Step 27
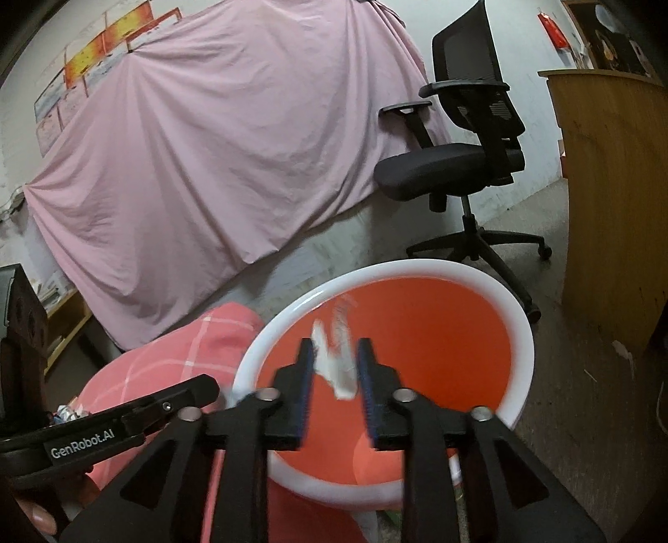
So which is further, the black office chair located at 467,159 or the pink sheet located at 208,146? The pink sheet, I'd say.
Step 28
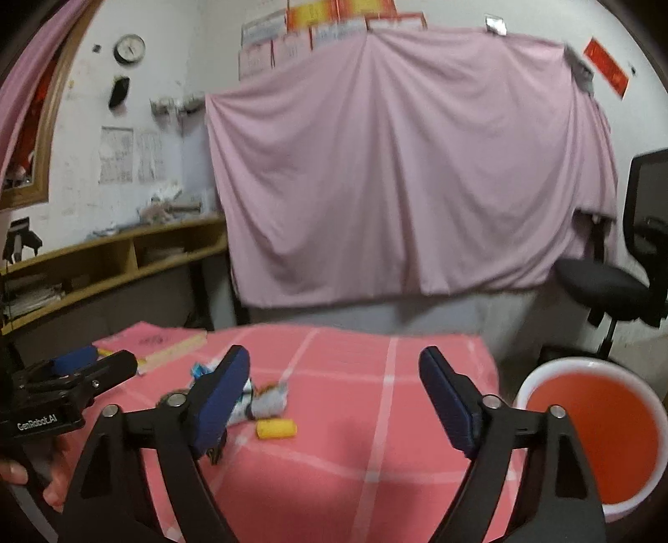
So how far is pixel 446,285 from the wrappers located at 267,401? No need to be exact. Roughly 869 mm.
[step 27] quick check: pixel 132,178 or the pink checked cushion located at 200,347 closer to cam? The pink checked cushion located at 200,347 is closer to the camera.
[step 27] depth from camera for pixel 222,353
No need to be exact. Approximately 267 mm.
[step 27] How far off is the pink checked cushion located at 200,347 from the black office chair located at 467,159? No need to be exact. About 680 mm.
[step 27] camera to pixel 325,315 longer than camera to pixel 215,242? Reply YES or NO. NO
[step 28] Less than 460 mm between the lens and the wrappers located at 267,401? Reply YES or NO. YES
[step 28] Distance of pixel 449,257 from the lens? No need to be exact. The camera is 882 mm from pixel 449,257.
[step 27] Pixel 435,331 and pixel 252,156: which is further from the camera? My answer is pixel 252,156.
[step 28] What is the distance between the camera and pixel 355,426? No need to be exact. Close to 178 mm.
